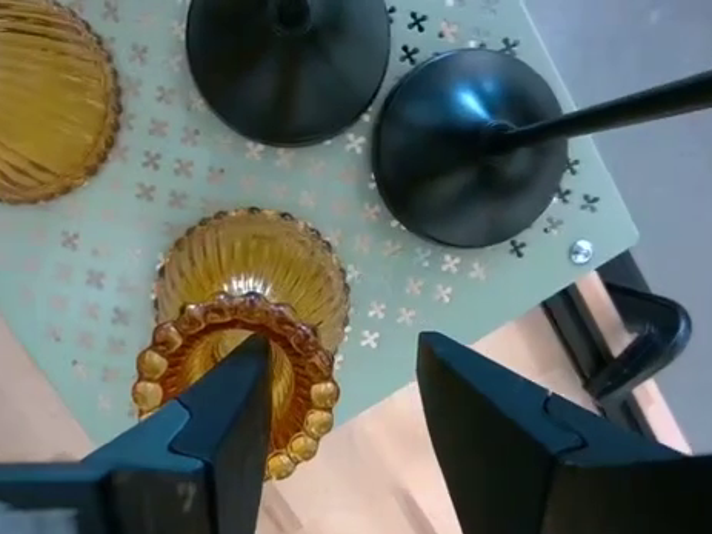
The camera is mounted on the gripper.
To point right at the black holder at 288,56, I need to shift 1.7 cm to the left and 6.4 cm up.
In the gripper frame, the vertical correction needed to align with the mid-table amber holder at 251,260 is 0.8 cm up.
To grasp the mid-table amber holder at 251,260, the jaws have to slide left.
